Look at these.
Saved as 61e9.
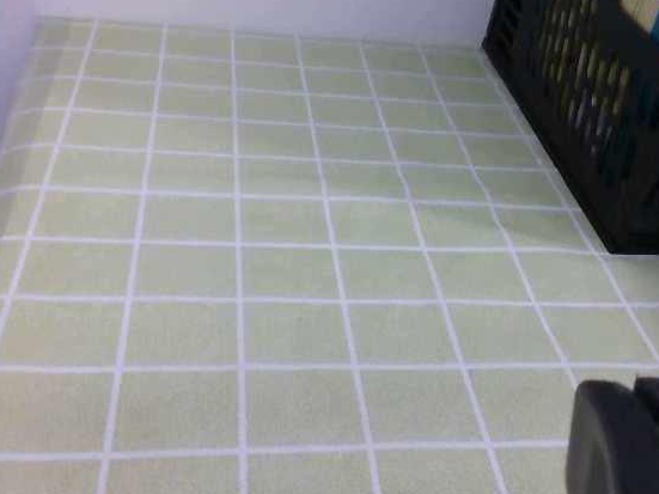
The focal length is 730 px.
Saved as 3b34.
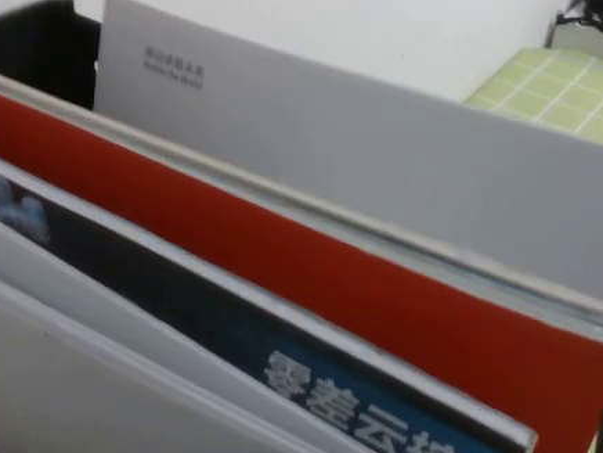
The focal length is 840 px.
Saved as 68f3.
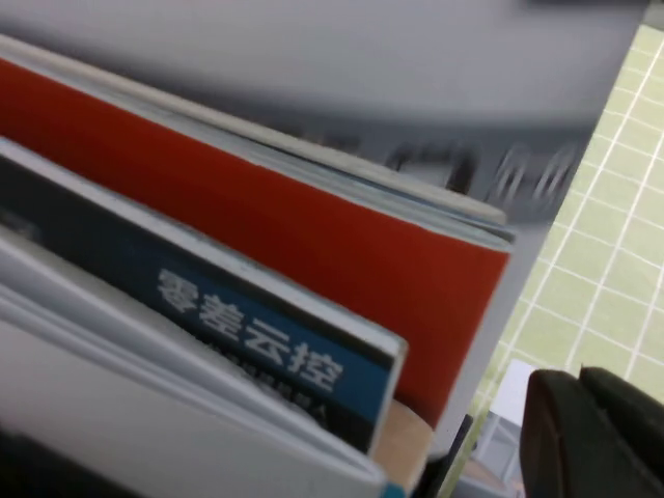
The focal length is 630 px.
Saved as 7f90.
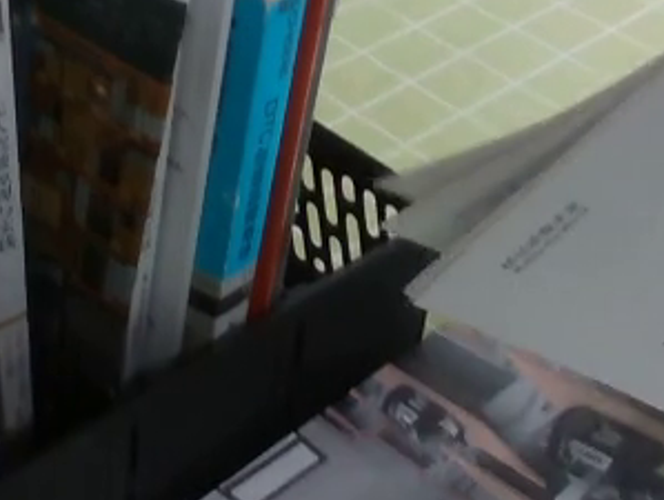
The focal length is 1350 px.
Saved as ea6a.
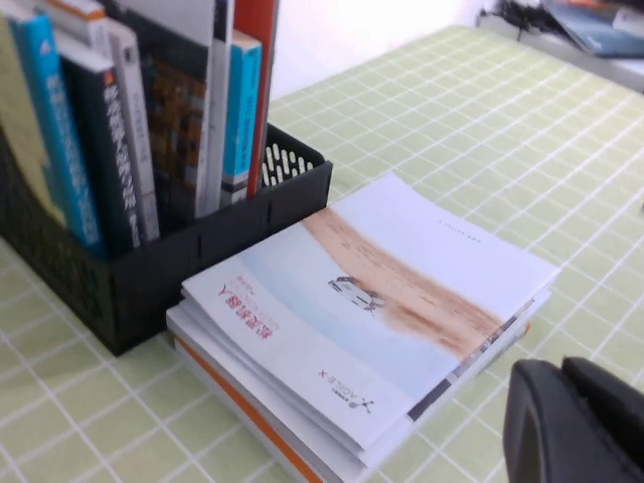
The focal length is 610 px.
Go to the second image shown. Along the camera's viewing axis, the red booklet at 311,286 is 19.3cm out.
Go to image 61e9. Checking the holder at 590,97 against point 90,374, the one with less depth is point 90,374.
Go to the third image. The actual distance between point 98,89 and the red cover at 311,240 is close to 6.2cm.
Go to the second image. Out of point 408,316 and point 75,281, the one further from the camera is point 408,316.
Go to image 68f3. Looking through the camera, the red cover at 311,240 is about 14.7cm away.
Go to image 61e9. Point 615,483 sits 8.6cm from the camera.
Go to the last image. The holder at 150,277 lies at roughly 47.4cm from the camera.
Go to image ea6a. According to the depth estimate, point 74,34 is 39.9cm from the camera.
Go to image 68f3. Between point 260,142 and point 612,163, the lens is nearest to point 260,142.
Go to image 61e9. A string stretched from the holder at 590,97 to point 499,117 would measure 8.1cm.
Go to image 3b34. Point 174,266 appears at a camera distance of 17.6cm.
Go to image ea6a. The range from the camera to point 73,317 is 53.3cm.
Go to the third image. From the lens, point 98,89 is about 15.0cm away.
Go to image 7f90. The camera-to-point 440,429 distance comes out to 52.4cm.
